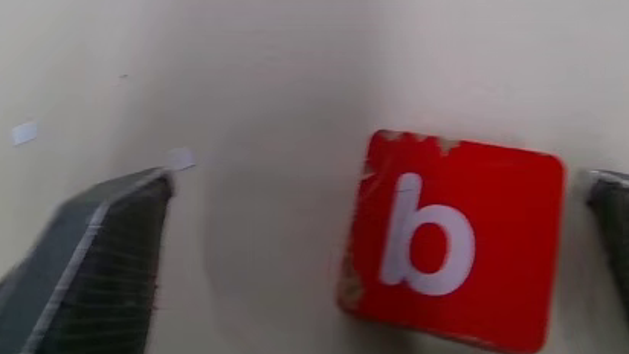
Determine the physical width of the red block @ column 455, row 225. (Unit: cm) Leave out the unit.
3.0
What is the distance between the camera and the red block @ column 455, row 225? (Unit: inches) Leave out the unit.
3.6
